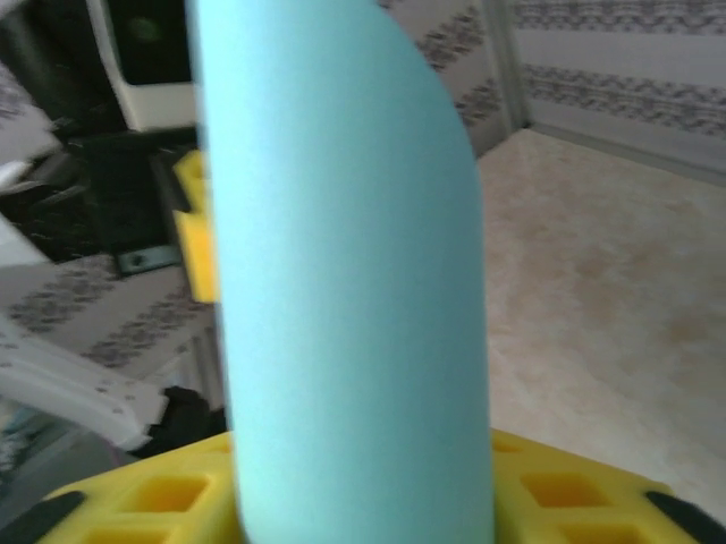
The surface at (242, 178) — depth in centimetres? Answer: 5.6
Tell me if the surface at (639, 256) is beyond 29 centimeters from the camera. Reply YES or NO. Answer: YES
Does the surface at (246, 492) lie beyond 10 centimeters of the camera? Reply YES or NO. Answer: NO
From this vantage point, how far off is the surface at (685, 26) in centimetres? Answer: 54.4
Any idea how far the surface at (685, 26) is from the surface at (557, 254) in centimetres? Answer: 31.3
